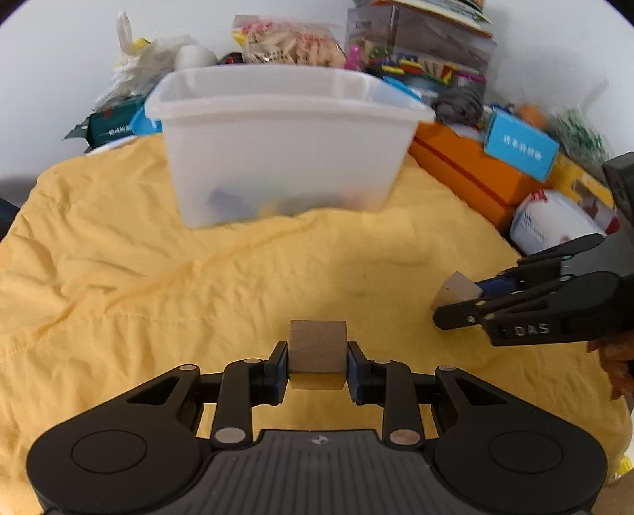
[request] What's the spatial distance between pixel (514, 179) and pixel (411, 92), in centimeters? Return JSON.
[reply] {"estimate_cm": 17.1}
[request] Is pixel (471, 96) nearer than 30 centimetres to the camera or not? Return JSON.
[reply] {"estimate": false}
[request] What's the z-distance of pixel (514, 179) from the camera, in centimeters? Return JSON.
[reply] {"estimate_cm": 30.2}
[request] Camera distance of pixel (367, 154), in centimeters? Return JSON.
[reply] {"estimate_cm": 27.2}
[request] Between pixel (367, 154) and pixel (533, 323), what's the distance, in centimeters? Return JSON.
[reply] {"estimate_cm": 21.7}
